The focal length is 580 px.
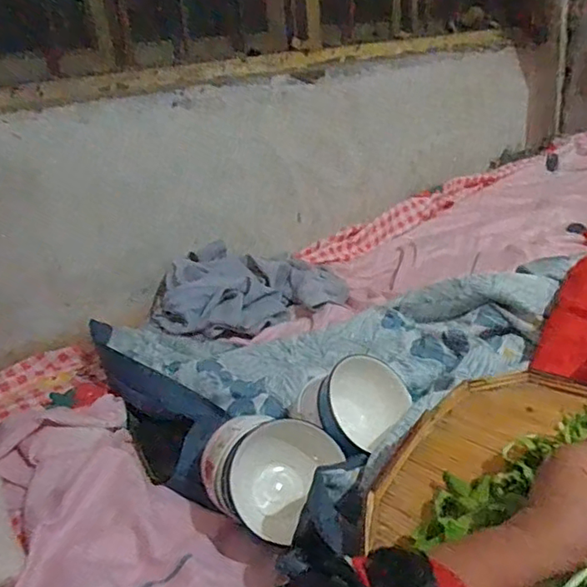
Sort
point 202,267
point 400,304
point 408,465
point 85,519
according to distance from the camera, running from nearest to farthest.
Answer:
point 408,465 → point 85,519 → point 400,304 → point 202,267

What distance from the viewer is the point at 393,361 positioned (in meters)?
0.893

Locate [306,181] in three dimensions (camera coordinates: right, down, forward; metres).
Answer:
(0.029, -0.248, 1.311)

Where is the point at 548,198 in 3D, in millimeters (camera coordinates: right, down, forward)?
(654, -240, 1498)

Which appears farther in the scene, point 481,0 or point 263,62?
point 481,0

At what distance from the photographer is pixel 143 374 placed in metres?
0.890

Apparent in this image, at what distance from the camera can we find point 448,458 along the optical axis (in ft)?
1.740

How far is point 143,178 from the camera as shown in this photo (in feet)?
3.531

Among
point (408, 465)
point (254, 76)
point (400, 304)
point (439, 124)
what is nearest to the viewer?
point (408, 465)

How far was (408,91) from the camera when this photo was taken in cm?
142.7

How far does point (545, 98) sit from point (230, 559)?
5.407ft

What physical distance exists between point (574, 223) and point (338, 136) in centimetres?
58.9

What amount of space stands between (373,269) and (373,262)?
4.1cm

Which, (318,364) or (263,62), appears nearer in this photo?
(318,364)

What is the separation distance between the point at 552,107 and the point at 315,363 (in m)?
1.327

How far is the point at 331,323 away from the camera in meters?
1.030

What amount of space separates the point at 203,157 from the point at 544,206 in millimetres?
863

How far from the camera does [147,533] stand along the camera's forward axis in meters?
0.651

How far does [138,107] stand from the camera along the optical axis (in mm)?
1049

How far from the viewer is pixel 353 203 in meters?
1.380

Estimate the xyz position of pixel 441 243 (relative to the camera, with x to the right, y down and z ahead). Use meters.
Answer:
(0.347, -0.116, 1.365)

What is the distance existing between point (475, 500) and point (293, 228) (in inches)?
36.06
